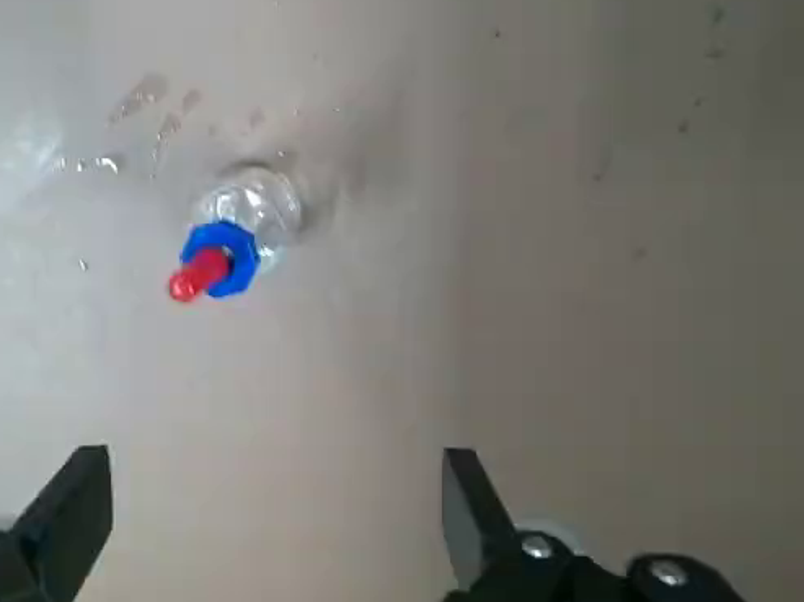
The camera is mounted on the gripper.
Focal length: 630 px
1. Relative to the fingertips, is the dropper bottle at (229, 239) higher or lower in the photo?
Higher.
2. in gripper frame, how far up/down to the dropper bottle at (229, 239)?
3.9 centimeters up.
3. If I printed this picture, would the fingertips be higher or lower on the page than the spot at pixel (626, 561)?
Higher.
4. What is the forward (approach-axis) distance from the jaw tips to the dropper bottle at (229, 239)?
About 13.5 centimeters.
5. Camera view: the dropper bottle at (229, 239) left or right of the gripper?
Left.
